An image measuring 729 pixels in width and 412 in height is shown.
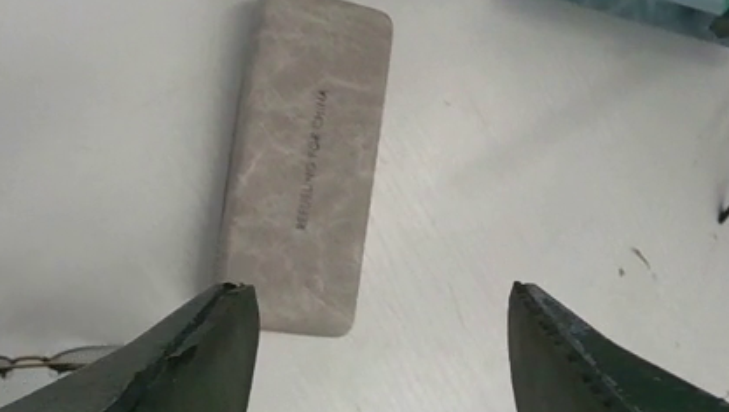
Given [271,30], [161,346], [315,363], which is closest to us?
[161,346]

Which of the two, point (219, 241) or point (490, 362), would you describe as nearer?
point (219, 241)

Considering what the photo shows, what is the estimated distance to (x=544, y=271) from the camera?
0.422m

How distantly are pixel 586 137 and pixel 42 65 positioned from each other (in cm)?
29.0

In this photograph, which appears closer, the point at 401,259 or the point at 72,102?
the point at 72,102

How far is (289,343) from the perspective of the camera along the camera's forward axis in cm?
38.5

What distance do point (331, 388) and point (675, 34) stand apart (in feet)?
0.957

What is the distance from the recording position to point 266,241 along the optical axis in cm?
35.0

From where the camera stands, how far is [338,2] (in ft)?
1.188

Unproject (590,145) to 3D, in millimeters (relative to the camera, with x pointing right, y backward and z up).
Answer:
(124, -435, 33)

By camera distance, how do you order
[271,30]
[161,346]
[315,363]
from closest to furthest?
1. [161,346]
2. [271,30]
3. [315,363]

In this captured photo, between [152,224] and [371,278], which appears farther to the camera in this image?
[371,278]

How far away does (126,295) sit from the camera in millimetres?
360

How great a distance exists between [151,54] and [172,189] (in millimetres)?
67

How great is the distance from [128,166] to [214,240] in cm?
5.4

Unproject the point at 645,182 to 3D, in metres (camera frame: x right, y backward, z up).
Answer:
(0.158, -0.441, 0.012)

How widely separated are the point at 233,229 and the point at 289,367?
0.084 m

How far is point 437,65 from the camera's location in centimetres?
41.5

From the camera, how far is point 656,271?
436mm

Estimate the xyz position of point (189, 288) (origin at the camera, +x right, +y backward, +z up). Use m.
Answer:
(-0.091, -0.368, -0.042)

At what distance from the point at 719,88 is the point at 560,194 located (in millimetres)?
127

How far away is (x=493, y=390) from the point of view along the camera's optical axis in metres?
0.410

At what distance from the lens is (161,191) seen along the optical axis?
0.366 m
